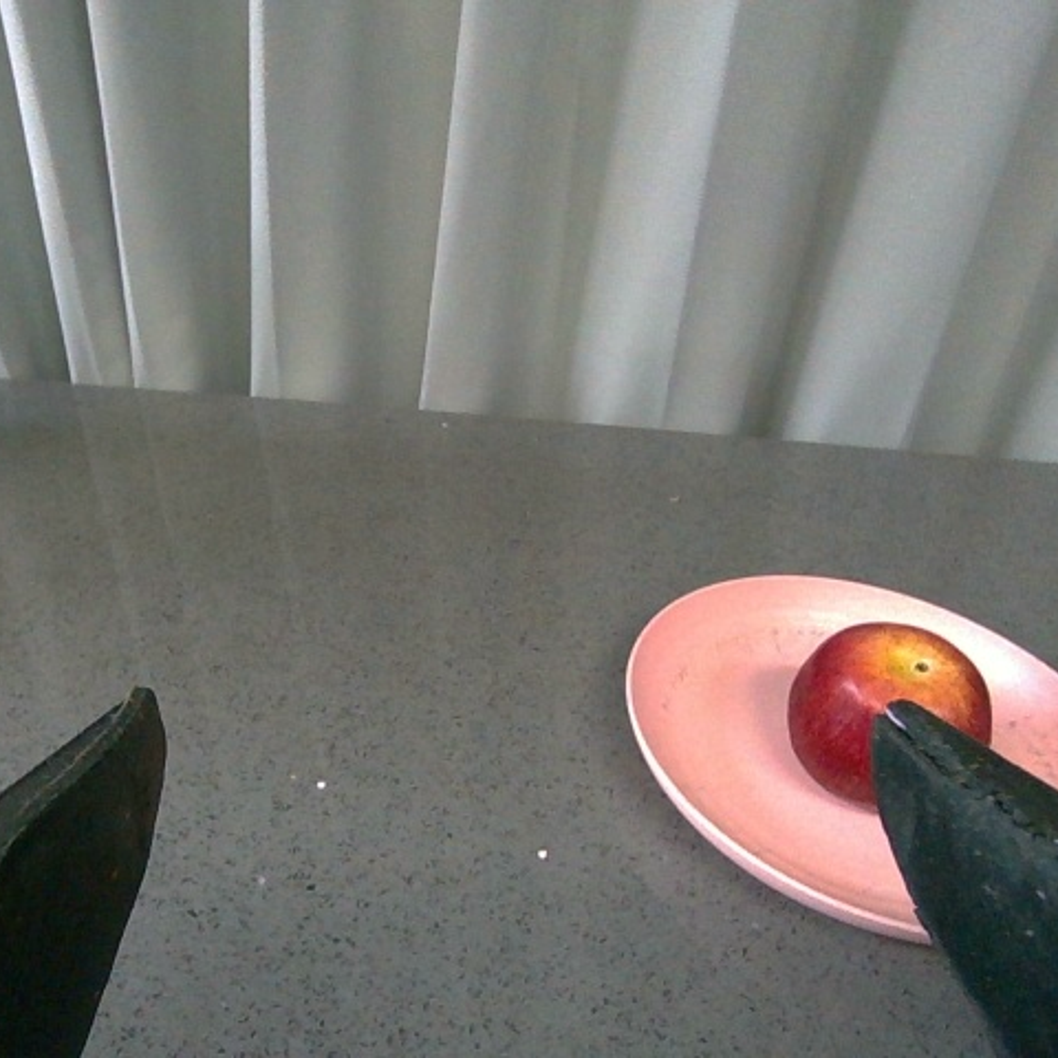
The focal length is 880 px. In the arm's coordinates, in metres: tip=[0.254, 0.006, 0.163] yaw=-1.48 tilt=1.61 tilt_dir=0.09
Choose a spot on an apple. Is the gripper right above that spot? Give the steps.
Apple: pixel (871, 691)
Spot straight below the gripper: below the picture
Gap right in the picture ≈ 0.182 m
Gap up in the picture ≈ 0.213 m
Picture right, in the arm's axes = (cos(yaw), sin(yaw)) = (cos(-1.48), sin(-1.48)) = (0.091, -0.996)
Picture up, in the arm's axes = (-sin(yaw), cos(yaw)) = (0.996, 0.091)
Move = gap right × picture right + gap up × picture up = 0.182 × (0.091, -0.996) + 0.213 × (0.996, 0.091) = (0.229, -0.162) m
Target = tip + move = (0.254, 0.006) + (0.229, -0.162) = (0.483, -0.156) m
Distance to move = √(0.229² + (-0.162)²) = 0.281 m
Lined up (within 0.02 m)? 0.281 ≥ 0.02, so no
